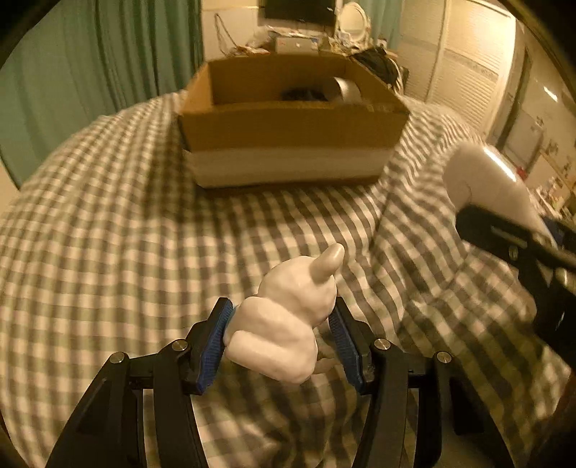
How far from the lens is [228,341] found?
91 millimetres

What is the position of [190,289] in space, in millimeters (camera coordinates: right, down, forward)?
(-72, 35, 168)

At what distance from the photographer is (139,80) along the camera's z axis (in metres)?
1.305

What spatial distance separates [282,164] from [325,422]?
21.7 cm

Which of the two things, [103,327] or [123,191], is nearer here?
[103,327]

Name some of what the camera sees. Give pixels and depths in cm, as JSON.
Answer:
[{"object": "checked bedspread", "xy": [108, 234], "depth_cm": 14.9}, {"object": "white rabbit-like figurine", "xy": [288, 317], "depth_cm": 9.3}, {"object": "open cardboard box", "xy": [292, 129], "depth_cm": 16.8}]

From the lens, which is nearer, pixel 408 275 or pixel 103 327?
pixel 103 327

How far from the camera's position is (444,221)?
16.7 centimetres

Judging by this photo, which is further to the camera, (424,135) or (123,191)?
(424,135)

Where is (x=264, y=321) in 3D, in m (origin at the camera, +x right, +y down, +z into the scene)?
(-0.006, 0.031, 0.089)

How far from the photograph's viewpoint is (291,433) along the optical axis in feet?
0.333

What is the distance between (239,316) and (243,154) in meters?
0.149

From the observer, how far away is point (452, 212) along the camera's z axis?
0.167 meters

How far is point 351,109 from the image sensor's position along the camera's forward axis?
5.99 inches

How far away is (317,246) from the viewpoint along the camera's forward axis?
0.195 m

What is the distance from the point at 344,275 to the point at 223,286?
0.331 feet

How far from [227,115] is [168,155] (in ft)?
0.430

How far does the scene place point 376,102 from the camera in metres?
0.211
